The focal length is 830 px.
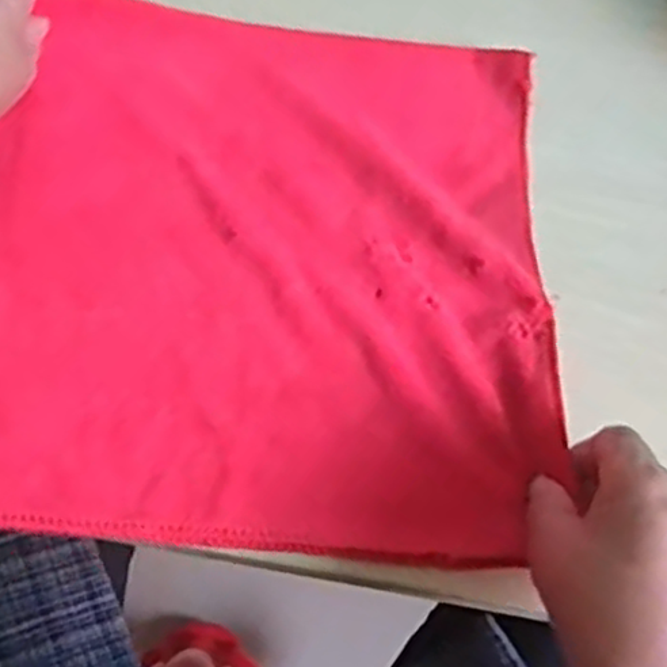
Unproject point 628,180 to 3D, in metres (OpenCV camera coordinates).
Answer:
(0.171, -0.090, 0.506)

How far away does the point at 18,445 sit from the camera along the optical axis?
1.262 ft

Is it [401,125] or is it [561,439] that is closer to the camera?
[561,439]

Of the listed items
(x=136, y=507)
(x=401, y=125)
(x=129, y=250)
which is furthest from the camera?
(x=401, y=125)

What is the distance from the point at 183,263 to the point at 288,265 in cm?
5.6

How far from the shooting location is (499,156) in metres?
0.49

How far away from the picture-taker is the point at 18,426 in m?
0.39

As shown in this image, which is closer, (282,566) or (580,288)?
(282,566)

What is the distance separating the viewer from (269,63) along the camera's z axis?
0.50 m

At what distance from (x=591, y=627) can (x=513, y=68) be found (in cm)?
32.8

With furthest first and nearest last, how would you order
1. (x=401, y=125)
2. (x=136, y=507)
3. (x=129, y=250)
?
(x=401, y=125), (x=129, y=250), (x=136, y=507)

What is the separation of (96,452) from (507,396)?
20.2cm

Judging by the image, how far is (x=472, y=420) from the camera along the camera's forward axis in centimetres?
41.4

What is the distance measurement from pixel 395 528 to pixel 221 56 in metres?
0.29

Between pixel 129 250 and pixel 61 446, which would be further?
pixel 129 250

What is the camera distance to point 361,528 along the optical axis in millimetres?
389

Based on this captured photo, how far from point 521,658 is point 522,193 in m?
0.27

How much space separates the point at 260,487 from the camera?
38.9 cm

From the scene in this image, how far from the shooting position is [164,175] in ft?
1.50

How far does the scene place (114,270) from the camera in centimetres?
43.1

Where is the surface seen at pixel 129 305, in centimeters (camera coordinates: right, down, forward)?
(-10.7, -1.5, 42.5)

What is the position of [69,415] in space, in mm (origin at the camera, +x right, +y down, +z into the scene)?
(-129, 40, 394)

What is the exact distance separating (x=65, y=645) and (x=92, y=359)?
0.721 ft
